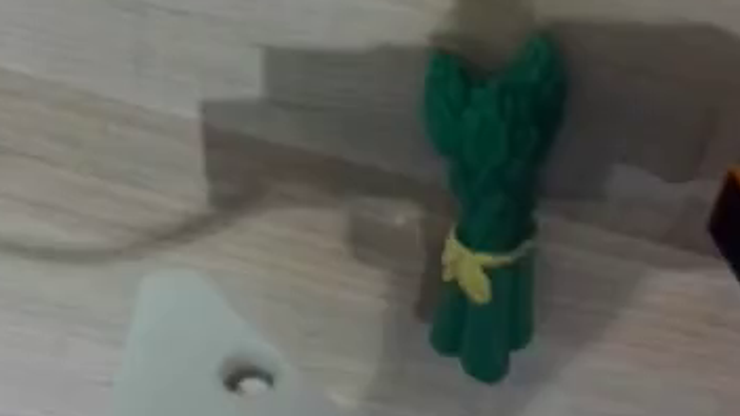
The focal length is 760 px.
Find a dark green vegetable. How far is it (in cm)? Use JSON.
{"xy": [490, 209], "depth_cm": 18.8}
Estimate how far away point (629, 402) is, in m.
0.244
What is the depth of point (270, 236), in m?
0.215
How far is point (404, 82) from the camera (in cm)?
19.2
